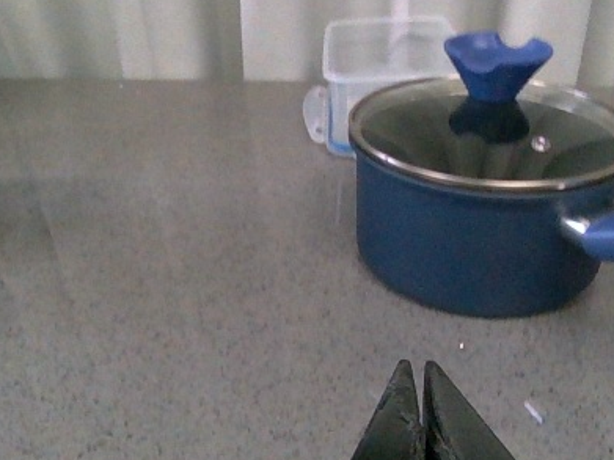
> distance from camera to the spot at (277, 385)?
about 30.9 cm
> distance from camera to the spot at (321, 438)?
about 27.9 cm
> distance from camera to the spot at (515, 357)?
about 31.8 cm
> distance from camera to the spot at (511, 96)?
about 34.4 cm
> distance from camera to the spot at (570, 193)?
about 29.7 cm
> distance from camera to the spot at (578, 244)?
about 30.0 cm
